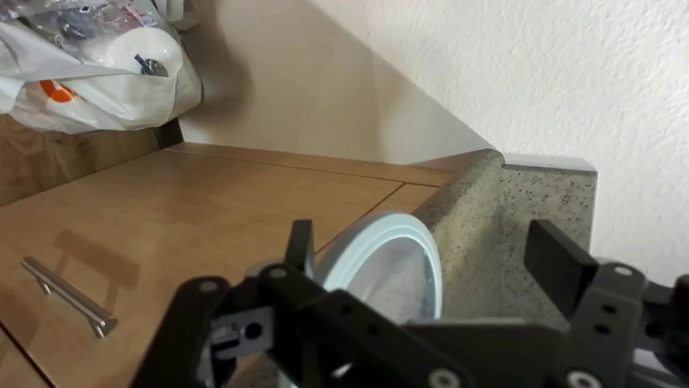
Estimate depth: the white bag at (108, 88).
50.8 cm
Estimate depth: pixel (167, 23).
59.1 cm
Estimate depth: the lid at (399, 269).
30.8 cm
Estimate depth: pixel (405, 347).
7.8 cm
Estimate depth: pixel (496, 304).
54.1 cm
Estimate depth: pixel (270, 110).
68.8 cm
